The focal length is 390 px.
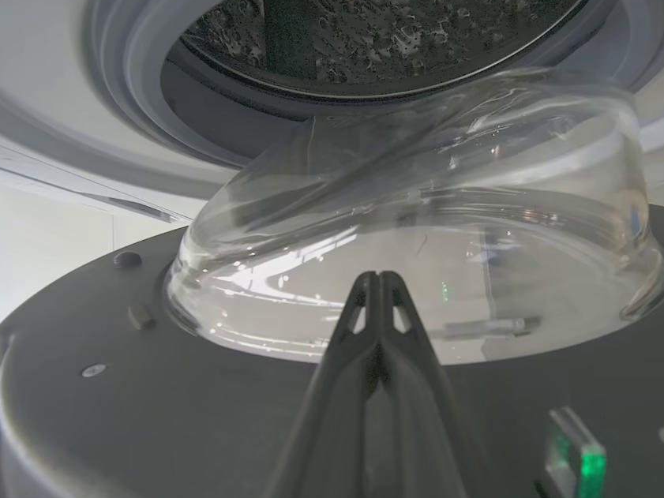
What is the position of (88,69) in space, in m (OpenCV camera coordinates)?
(-0.133, -0.098, 0.225)

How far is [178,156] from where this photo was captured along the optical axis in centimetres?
34.1

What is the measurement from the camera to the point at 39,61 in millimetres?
213

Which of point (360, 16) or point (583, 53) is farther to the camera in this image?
point (360, 16)

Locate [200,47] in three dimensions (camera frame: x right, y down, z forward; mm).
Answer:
(-103, -160, 326)

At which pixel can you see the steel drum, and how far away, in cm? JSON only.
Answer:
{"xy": [383, 20], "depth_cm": 46.2}

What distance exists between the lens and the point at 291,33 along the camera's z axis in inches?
16.39

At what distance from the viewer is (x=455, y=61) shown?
0.392 meters

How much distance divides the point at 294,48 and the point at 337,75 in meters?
0.051

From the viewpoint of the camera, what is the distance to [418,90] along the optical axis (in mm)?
385

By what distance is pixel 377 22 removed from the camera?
18.11 inches

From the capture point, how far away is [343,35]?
442 mm

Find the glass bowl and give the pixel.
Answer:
(414, 224)

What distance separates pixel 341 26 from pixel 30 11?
339 millimetres

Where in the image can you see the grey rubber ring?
[129,68]

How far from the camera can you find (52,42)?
198mm

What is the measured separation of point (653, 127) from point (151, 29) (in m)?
0.318

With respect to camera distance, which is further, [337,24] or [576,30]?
[337,24]

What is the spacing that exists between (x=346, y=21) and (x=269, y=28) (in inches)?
4.03
